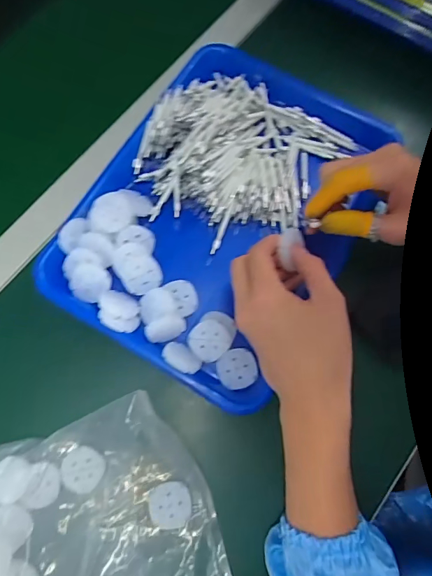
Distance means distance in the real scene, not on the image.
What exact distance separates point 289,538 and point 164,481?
11.4 centimetres

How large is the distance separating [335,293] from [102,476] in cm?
25.3

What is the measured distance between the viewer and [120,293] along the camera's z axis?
0.390 m

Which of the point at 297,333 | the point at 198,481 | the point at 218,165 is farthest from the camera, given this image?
the point at 218,165

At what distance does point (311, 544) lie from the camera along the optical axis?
0.290 metres

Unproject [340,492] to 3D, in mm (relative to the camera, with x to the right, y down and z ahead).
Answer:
(89, 147, 294)

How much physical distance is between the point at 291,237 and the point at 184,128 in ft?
0.521

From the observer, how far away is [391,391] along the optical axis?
0.402m

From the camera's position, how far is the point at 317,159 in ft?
1.448

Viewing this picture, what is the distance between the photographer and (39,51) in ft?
2.339

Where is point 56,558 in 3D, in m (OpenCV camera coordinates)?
(-0.133, 0.226, 0.343)

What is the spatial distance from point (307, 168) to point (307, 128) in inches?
1.70

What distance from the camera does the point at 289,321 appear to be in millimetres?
305

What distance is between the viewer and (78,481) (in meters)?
0.350

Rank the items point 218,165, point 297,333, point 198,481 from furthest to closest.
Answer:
point 218,165 → point 198,481 → point 297,333

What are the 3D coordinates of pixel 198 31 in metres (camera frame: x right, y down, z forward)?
(-0.045, -0.671, 1.073)

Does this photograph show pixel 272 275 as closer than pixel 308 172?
Yes

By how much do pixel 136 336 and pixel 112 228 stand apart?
0.104 m

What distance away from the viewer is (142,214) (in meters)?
0.406

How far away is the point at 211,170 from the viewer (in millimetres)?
403

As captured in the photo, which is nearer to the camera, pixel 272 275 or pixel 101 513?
pixel 272 275

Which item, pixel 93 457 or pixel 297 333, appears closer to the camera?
pixel 297 333

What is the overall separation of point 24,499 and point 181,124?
0.368 meters
